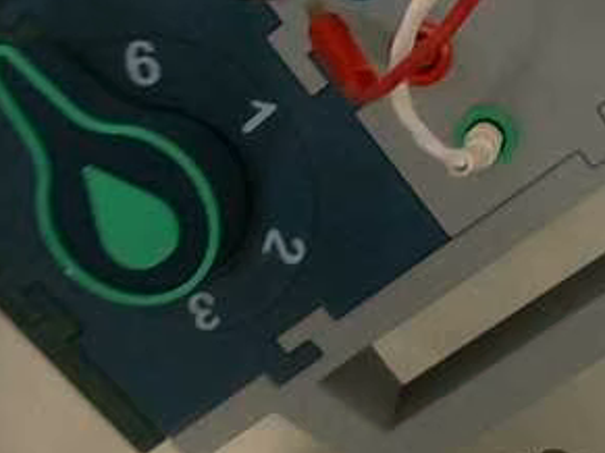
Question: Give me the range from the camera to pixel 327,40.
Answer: Its depth is about 18.2 cm.

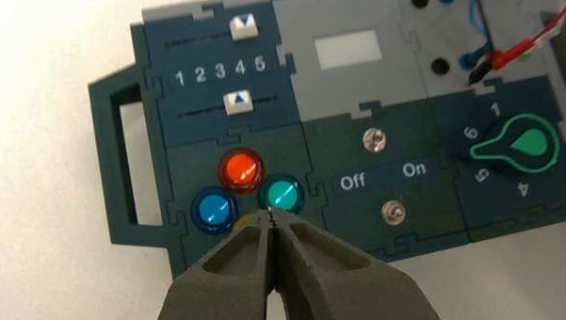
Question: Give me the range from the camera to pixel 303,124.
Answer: Its depth is about 29.9 cm.

